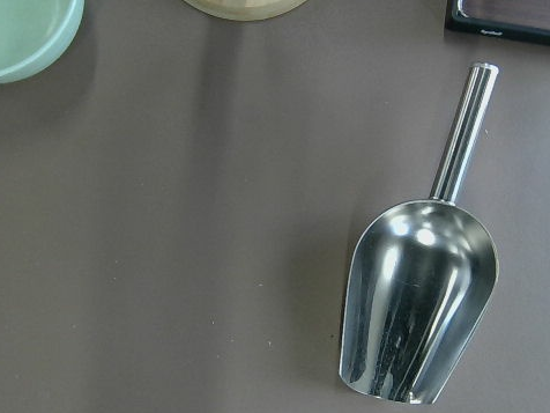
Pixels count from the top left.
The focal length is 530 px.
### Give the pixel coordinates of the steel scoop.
422,301

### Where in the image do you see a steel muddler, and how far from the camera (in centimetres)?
Not in frame

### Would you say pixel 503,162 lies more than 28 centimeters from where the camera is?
Yes

